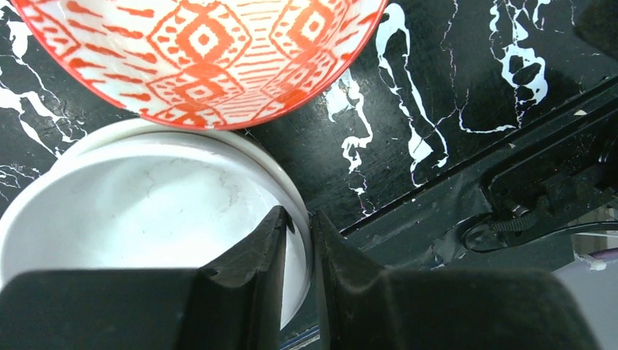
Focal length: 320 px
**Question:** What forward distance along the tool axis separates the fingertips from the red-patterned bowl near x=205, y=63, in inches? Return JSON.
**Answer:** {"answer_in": 1.5}

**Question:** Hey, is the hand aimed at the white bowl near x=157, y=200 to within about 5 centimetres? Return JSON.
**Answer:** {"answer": false}

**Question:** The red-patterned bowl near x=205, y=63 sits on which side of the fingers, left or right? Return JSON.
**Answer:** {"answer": "left"}

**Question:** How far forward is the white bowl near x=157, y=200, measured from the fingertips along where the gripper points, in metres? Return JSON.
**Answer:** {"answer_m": 0.009}

